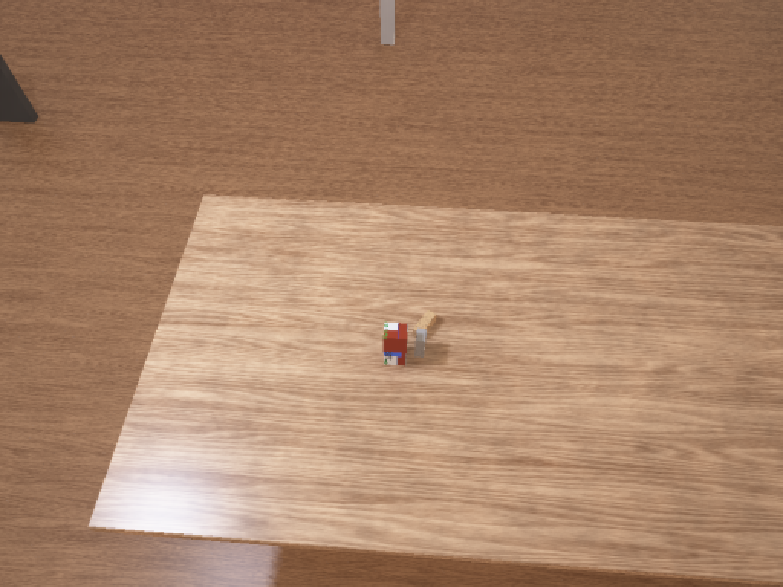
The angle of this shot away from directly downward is 34°.
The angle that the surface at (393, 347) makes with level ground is 90°.
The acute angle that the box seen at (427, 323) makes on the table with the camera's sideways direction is 54°.
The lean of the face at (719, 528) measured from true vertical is 90°.
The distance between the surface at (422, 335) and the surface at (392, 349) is 0.064 m.
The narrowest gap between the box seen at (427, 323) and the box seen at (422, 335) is 0.009 m.
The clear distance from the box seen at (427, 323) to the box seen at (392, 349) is 0.034 m.
